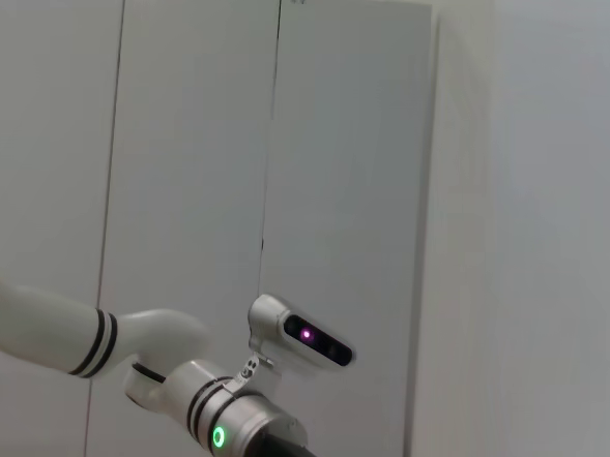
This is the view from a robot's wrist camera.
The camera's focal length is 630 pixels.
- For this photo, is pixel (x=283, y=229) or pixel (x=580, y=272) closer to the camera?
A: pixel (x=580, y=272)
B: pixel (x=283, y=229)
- A
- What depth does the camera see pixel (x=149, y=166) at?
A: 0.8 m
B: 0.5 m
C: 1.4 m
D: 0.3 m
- C
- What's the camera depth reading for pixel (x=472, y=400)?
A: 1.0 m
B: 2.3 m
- A
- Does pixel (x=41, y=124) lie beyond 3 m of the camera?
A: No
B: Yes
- A
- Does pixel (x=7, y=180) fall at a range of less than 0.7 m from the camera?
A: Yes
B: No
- B
